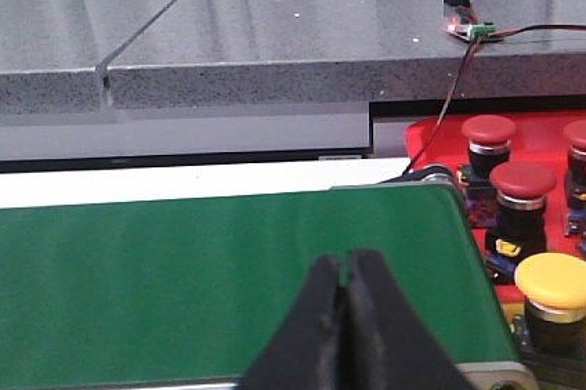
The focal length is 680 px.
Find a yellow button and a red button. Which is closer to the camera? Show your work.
Yellow button: at (554, 280), depth ~ 30.9 cm
Red button: at (527, 180), depth ~ 39.5 cm
Comparison: 30.9 < 39.5
Answer: yellow button
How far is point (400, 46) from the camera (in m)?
0.597
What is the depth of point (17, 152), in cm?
61.7
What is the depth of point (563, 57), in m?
0.562
